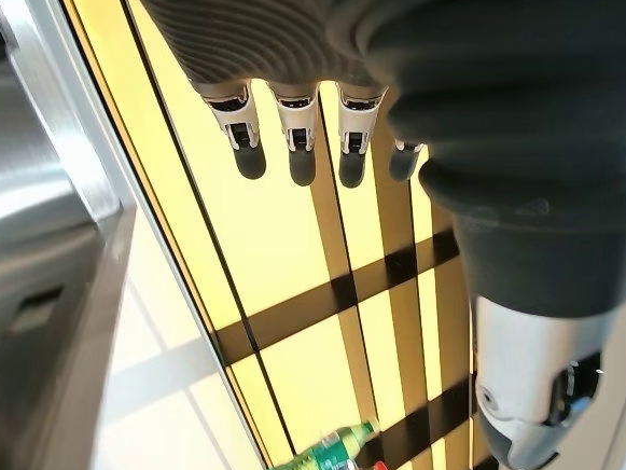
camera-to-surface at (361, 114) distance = 5.9 inches.
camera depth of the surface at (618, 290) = 2.2 inches.
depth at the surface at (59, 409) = 5.4 inches.
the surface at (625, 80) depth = 1.8 inches.
